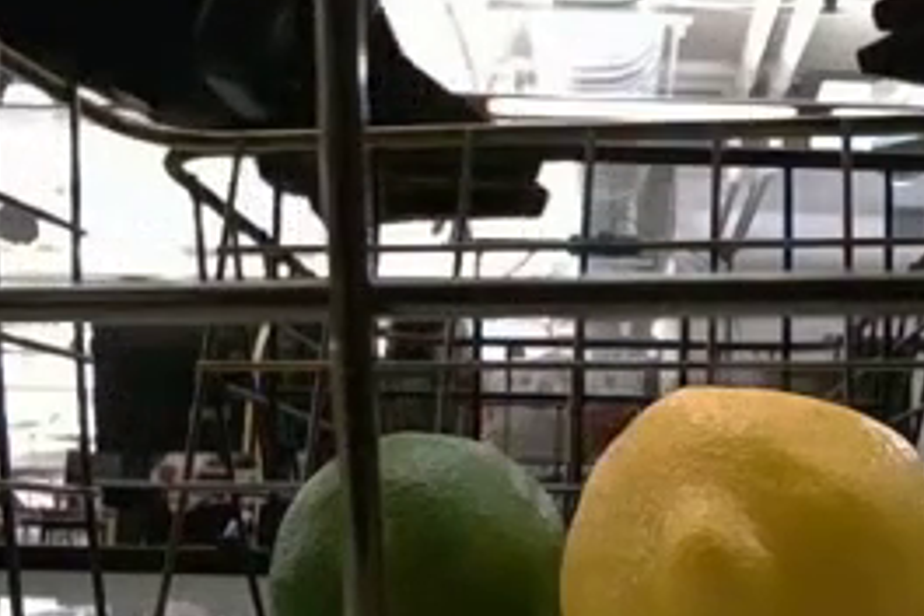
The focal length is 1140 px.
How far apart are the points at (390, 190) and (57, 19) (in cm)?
12.5
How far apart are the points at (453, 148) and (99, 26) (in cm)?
12.9
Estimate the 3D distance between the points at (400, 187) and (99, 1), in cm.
11.8
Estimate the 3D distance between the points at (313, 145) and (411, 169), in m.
0.034
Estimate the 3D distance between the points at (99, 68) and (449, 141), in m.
0.128
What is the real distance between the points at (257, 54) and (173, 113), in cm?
9.8
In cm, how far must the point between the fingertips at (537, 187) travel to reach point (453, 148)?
4.0
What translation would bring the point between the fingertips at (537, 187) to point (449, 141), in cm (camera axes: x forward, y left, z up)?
-3.0, 2.7, 0.9
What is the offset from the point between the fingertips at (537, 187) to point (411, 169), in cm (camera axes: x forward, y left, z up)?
-3.4, 4.0, -0.1
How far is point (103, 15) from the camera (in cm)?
39.1
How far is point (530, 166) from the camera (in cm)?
39.9
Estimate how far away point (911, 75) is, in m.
0.510
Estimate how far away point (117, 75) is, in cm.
39.9
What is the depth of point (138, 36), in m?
0.392
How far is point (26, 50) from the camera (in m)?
0.403
